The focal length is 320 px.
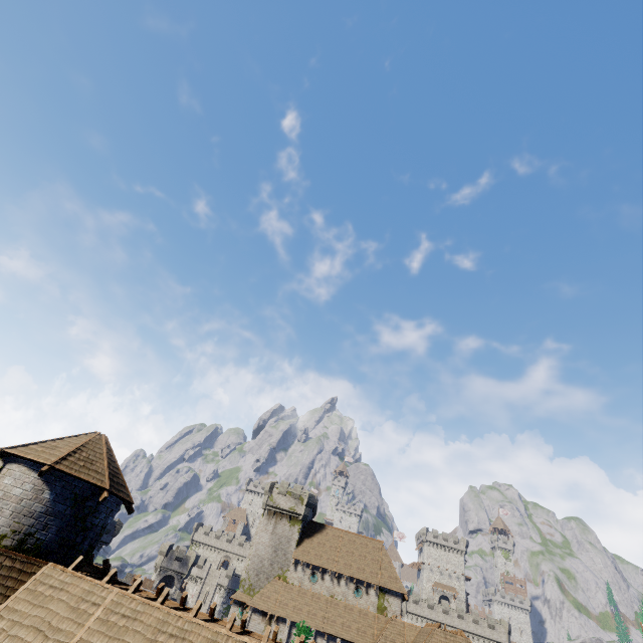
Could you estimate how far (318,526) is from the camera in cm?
4941

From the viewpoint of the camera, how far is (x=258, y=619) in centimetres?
3838

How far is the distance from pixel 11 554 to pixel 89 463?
363 centimetres

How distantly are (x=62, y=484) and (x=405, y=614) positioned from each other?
82.7 meters

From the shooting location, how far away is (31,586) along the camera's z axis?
36.8 ft

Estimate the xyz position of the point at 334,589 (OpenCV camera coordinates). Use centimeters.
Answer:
(165, 3521, 4228)

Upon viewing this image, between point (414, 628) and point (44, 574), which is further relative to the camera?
point (414, 628)

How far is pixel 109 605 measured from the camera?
10.9 meters

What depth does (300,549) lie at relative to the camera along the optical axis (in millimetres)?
45656

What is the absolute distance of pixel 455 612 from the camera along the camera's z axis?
221 ft

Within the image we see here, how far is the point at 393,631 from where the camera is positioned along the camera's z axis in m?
35.6

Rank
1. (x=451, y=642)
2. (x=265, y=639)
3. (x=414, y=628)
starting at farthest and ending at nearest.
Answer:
(x=414, y=628)
(x=451, y=642)
(x=265, y=639)

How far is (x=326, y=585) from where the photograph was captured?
42.5 m

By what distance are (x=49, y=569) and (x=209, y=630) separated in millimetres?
6514

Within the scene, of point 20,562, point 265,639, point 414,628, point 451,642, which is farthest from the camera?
point 414,628

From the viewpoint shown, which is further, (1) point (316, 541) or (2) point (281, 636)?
(1) point (316, 541)

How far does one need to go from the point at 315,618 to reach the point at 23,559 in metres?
39.1

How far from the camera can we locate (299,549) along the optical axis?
45656 millimetres

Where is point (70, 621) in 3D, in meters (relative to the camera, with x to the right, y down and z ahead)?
(-8.10, 9.69, 10.38)

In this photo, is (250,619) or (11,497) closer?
(11,497)

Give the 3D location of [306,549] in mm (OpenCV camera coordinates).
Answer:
(-2073, 32382, 45750)

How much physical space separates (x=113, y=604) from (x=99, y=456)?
6.40 m

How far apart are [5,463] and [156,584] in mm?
60667
